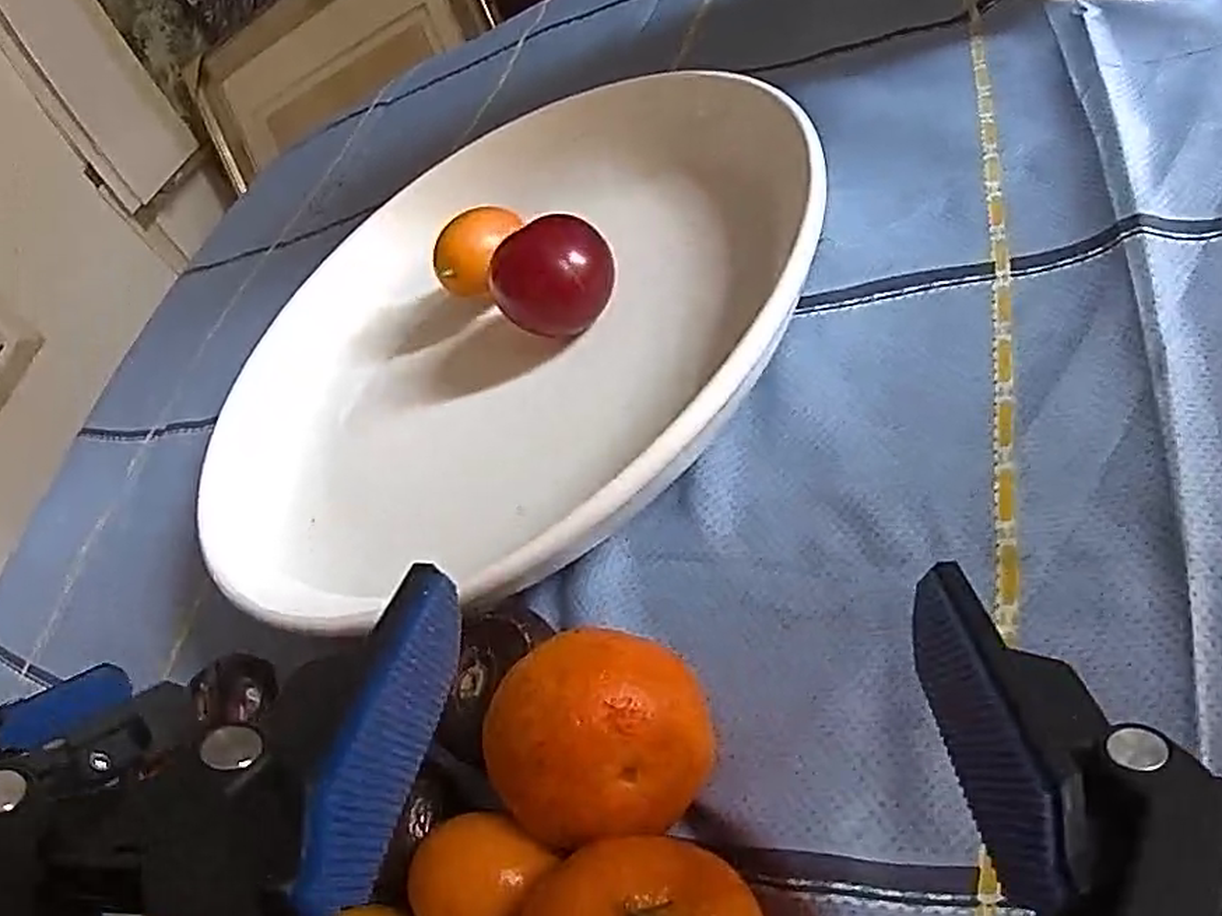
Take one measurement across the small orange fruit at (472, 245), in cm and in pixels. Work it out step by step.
Physical size ≈ 3.3 cm
Opposite edges: (450, 293), (491, 206)
Apparent size = √((491 - 450)² + (293 - 206)²) = 96 px
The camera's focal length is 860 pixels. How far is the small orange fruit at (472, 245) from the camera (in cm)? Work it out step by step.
Depth = focal length · physical size / apparent size = 860 · 3.3 / 96 = 29.6 cm
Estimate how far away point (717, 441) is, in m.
0.24
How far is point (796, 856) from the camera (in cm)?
14.9
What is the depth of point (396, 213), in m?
0.38
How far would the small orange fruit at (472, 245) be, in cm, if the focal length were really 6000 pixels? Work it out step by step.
Depth = focal length · physical size / apparent size = 6000 · 3.3 / 96 = 206.2 cm
